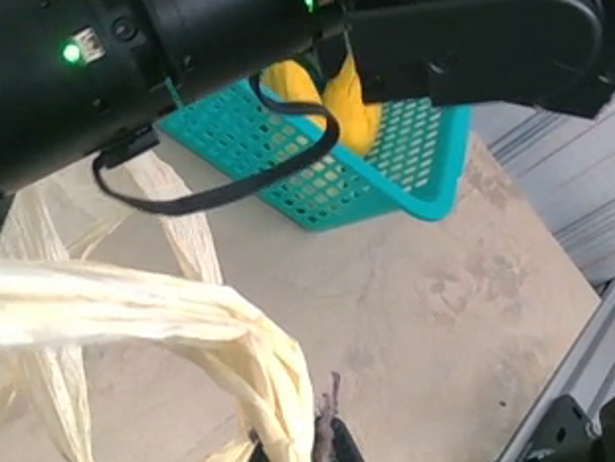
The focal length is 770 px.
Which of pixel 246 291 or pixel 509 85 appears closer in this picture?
pixel 509 85

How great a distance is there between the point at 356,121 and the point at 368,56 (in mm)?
412

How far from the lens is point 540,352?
0.665 m

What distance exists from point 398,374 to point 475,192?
23.6 cm

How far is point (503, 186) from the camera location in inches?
29.68

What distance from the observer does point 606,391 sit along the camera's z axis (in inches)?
27.38

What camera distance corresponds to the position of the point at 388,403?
53.5 centimetres

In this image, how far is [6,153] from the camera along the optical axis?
0.611 feet

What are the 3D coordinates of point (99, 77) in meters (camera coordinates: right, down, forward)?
(-0.050, -0.037, 0.182)

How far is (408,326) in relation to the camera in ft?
1.911

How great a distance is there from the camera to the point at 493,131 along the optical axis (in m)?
0.827

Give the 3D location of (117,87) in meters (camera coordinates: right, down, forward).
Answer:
(-0.046, -0.035, 0.185)

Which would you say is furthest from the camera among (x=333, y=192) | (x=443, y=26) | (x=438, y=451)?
(x=438, y=451)

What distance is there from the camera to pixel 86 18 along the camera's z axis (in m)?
0.177

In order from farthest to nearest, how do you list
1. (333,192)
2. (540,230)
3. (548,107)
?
(540,230) > (333,192) > (548,107)

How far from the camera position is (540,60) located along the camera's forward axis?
175 millimetres

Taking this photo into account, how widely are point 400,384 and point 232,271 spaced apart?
147 mm

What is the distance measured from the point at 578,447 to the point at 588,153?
0.345 m

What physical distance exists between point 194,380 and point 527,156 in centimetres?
49.8

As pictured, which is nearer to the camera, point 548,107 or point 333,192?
point 548,107

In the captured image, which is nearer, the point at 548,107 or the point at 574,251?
the point at 548,107

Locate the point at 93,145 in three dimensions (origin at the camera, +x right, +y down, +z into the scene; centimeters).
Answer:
(-5.6, -2.2, 19.8)

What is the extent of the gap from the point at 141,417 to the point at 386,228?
0.271m
